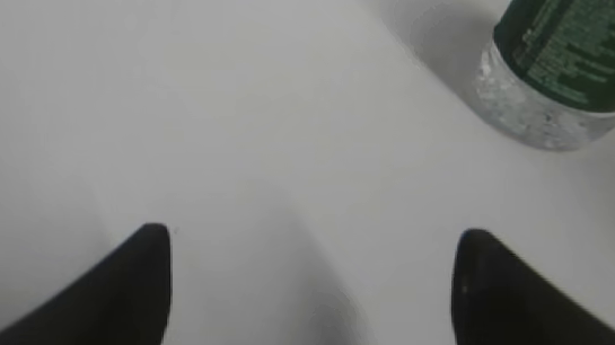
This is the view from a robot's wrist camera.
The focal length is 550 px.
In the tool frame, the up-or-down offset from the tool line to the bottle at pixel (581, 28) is 4 cm up.
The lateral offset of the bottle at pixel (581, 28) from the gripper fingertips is 8 cm to the right.
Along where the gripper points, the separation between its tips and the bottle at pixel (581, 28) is 6 cm.
